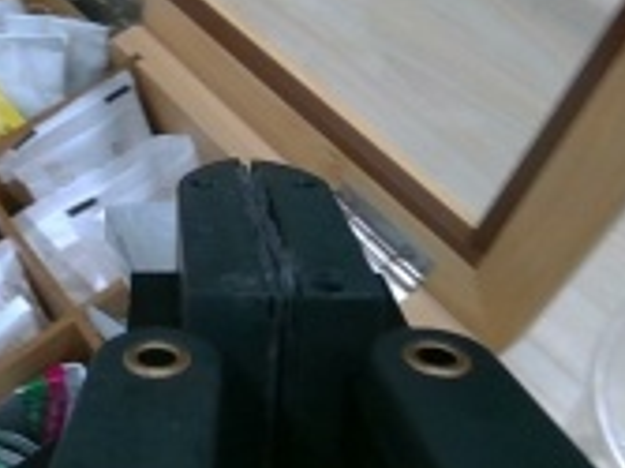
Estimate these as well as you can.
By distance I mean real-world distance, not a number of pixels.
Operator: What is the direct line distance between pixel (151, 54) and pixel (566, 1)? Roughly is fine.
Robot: around 14 cm
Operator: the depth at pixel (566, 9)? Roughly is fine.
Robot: around 20 cm
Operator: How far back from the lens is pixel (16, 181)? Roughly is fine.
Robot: around 26 cm
